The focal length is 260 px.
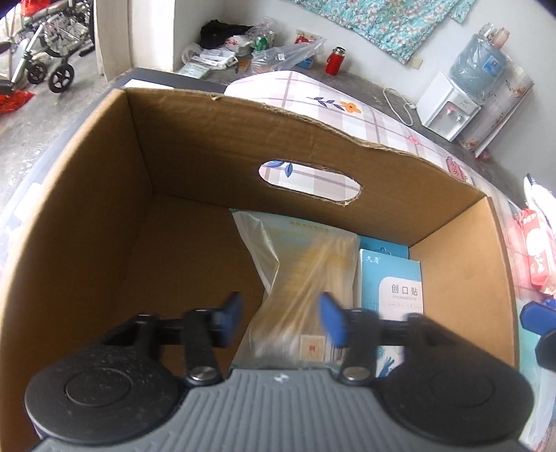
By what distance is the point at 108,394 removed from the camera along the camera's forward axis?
0.044 metres

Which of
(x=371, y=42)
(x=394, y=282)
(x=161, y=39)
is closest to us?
(x=394, y=282)

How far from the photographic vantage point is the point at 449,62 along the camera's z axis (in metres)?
1.076

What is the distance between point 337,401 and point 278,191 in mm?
164

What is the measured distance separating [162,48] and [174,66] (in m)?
0.130

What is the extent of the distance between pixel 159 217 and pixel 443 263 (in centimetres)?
25.8

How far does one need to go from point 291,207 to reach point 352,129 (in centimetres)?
21.0

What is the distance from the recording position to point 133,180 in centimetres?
16.7

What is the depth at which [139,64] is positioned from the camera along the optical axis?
1.043m

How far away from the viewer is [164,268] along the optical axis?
19.7 cm

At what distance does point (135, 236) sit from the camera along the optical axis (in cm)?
19.3

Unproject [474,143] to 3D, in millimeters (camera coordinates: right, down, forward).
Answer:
(1349, -667, 1342)

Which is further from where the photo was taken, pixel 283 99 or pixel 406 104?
pixel 406 104

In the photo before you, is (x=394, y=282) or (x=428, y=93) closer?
(x=394, y=282)

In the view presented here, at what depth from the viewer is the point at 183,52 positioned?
104.2 centimetres

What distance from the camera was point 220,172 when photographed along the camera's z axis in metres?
0.185

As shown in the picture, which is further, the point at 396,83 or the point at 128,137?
the point at 396,83

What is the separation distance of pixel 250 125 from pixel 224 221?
104mm

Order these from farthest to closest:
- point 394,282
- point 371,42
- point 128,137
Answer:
point 371,42
point 394,282
point 128,137

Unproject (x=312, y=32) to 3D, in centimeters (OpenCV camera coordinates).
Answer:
(18.8, -126.2, 120.7)

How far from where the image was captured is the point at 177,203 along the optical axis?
222mm

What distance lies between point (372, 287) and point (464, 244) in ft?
0.301

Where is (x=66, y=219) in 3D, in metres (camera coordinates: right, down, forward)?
(-0.110, -0.010, 0.098)
